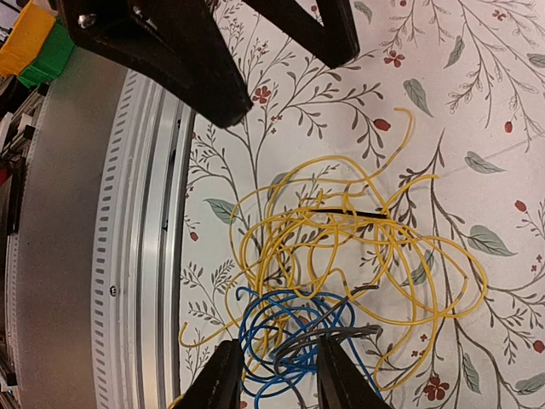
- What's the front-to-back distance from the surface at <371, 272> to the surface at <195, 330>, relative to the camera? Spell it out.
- Four centimetres.
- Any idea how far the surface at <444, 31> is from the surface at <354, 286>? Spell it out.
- Nineteen centimetres.
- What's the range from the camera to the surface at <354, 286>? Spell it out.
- Sixteen centimetres.
